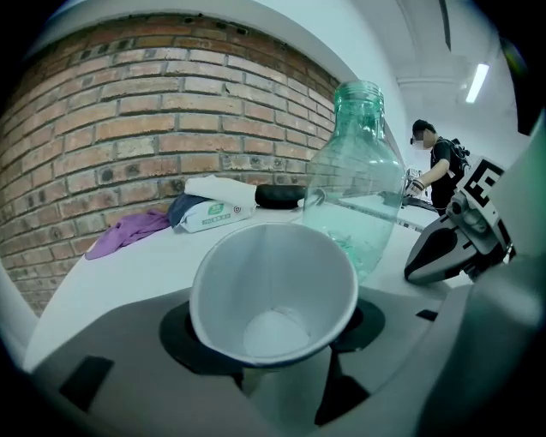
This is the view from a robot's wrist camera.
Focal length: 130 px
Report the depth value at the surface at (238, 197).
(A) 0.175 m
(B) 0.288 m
B
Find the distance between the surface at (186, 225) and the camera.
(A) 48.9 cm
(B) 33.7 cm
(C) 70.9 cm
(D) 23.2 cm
D
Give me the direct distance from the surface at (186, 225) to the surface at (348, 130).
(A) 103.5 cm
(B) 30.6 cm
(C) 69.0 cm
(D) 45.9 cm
B
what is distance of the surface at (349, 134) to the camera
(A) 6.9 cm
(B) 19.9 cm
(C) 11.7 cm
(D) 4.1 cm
C
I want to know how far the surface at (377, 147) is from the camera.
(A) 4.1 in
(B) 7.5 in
A
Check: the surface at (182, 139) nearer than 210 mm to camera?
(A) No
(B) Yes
A
